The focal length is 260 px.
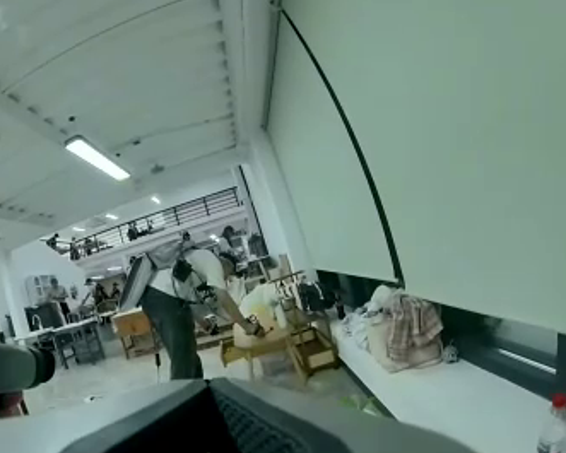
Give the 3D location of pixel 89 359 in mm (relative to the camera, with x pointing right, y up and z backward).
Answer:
(-3369, -2417, -3390)

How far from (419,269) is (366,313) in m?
0.34

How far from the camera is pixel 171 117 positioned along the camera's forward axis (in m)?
2.75

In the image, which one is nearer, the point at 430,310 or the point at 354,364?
the point at 430,310

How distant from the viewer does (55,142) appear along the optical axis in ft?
6.30

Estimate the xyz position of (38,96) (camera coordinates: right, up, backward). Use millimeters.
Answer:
(-1958, 1203, -1455)

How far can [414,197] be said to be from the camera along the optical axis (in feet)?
3.55

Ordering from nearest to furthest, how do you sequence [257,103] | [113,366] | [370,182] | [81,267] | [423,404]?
[423,404]
[370,182]
[257,103]
[113,366]
[81,267]

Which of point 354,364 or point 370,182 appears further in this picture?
point 354,364

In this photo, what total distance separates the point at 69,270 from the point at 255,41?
5.24 m

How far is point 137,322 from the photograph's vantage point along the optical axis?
11.172 feet

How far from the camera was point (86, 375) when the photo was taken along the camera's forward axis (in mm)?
2719

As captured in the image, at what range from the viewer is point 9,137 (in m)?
1.58

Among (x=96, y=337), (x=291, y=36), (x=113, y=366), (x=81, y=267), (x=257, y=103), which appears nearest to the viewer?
(x=291, y=36)

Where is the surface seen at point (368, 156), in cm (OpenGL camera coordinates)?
(43.8, 35.3, -133.3)

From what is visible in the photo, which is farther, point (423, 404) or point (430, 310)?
point (430, 310)

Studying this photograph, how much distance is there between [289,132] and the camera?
8.068ft

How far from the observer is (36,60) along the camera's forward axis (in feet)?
3.87

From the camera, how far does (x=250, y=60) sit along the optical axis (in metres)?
2.01

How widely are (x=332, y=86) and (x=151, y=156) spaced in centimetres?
295.7

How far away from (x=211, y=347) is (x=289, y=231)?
1.95 meters

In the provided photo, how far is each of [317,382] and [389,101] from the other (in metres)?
1.93

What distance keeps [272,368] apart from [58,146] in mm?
3320
